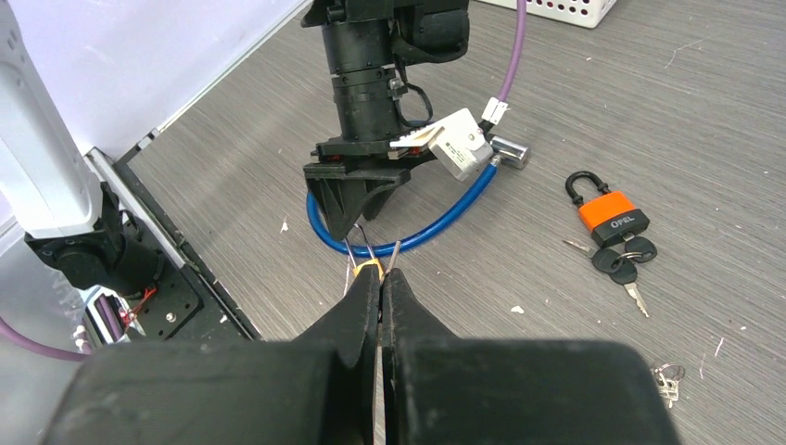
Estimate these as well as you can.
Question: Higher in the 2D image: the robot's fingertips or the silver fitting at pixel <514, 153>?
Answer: The silver fitting at pixel <514, 153>

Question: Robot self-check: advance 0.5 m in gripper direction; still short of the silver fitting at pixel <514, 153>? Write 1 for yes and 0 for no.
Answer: 0

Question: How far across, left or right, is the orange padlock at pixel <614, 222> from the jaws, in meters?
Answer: Right: 0.206 m

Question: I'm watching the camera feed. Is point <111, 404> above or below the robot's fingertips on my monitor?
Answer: Below

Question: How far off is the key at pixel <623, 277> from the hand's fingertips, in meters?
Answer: 0.291 m

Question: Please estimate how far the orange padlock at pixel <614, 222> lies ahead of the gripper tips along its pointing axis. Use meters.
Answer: 0.149 m

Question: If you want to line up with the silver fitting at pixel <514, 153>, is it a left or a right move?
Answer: Right

